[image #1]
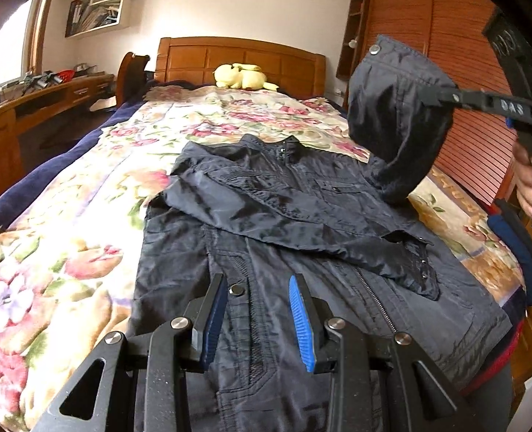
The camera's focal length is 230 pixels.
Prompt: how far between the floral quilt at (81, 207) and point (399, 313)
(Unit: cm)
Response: Estimated: 50cm.

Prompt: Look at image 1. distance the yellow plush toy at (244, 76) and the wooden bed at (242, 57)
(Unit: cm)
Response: About 31cm, straight-line.

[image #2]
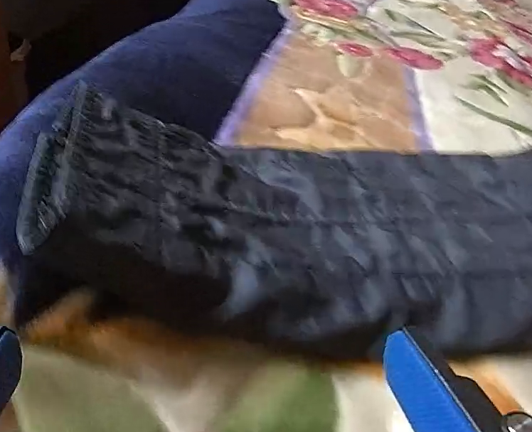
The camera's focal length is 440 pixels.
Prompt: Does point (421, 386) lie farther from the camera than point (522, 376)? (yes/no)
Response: no

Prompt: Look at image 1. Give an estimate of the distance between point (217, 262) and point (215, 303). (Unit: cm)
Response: 17cm

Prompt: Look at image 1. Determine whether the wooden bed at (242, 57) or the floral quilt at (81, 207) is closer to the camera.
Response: The floral quilt is closer to the camera.

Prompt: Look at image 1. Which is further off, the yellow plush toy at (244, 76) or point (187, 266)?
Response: That's the yellow plush toy at (244, 76).

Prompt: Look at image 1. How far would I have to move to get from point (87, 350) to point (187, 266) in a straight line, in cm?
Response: Close to 15cm.

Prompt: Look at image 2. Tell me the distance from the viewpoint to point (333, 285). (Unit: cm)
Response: Approximately 20cm.

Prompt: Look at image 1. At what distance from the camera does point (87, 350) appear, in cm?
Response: Somewhere near 12cm.

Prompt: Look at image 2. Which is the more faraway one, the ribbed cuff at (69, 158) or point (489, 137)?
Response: Point (489, 137) sits farther back.

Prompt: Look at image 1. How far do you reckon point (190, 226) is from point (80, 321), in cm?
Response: Somewhere around 19cm.

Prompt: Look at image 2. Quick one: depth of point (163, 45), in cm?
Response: 35cm.

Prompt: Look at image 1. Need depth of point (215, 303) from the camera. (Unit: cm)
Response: Estimated at 9cm.

